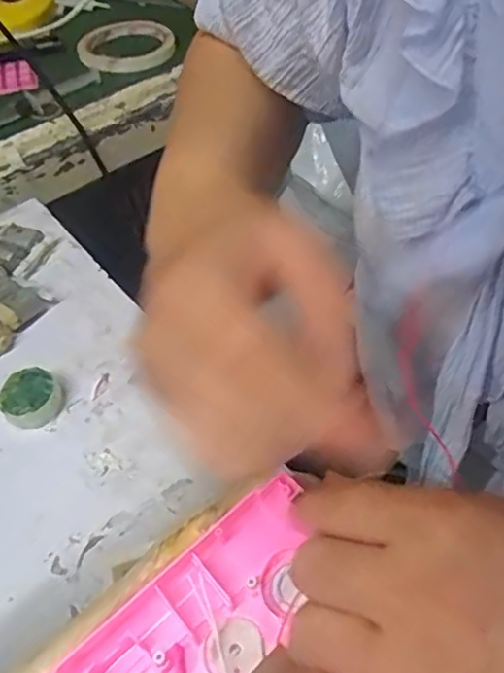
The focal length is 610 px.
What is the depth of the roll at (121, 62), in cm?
64.5
